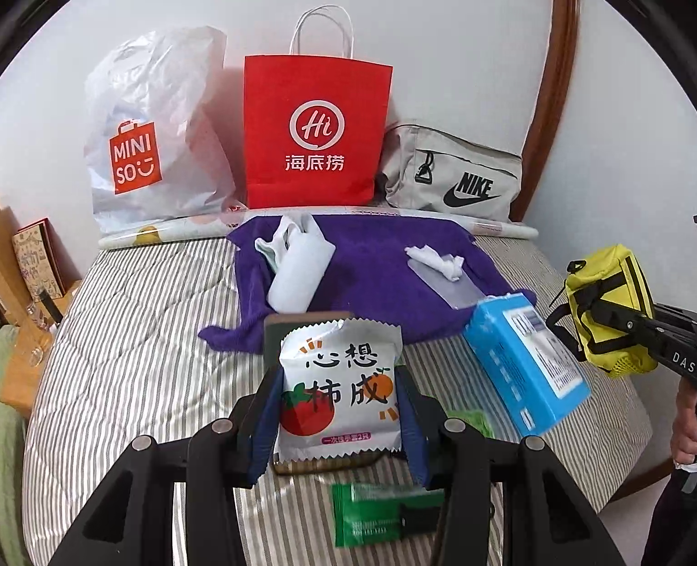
How far is the spot at 281,446 from where the picture was taken?
Estimated at 9.2 centimetres.
How far is the spot at 236,163 from where the picture was taken?
Estimated at 43.1 centimetres.
How far is the spot at 263,306 from where the picture was taken?
Estimated at 25.0 centimetres.
How far is the spot at 560,241 from where the picture was taken?
Estimated at 58.9 centimetres.
How far is the spot at 190,427 from where the picture was taken?
Estimated at 18.9 centimetres.
How far is the spot at 240,251 from where the picture was taken?
Estimated at 29.8 centimetres.
The spot at 274,489 — depth?
Approximately 16.5 centimetres.
